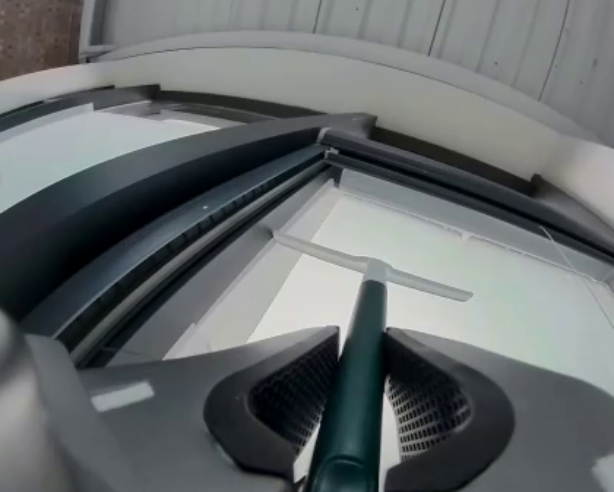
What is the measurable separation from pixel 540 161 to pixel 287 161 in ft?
3.840

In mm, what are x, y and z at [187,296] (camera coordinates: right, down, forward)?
(-88, 37, 161)

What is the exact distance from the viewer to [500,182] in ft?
2.411

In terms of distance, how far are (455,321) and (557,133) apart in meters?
1.144

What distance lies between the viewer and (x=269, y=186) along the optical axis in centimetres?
23.3

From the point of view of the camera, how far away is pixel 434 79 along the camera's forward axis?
27.53 inches

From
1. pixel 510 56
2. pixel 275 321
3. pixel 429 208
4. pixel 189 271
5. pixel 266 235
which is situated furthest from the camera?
pixel 510 56

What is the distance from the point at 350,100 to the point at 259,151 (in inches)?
35.79

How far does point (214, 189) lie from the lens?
19.6 cm

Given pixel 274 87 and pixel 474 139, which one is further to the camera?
pixel 274 87

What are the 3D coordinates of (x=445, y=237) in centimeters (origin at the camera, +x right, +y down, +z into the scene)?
(23.0, -1.0, 32.4)

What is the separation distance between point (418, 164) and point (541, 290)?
300 mm

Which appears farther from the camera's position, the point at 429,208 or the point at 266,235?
the point at 429,208

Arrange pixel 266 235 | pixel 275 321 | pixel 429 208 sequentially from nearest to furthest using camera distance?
pixel 275 321 < pixel 266 235 < pixel 429 208

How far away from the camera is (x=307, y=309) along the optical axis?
20.7cm

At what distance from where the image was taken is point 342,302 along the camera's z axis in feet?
0.708

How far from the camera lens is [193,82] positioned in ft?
4.032

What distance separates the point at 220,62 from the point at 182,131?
864 mm

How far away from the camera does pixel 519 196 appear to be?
0.253 m

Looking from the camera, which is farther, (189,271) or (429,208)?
(429,208)

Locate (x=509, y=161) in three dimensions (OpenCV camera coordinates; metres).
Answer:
(0.915, -0.385, 0.699)

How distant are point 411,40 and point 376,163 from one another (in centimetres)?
115.9

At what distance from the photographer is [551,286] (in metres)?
0.235
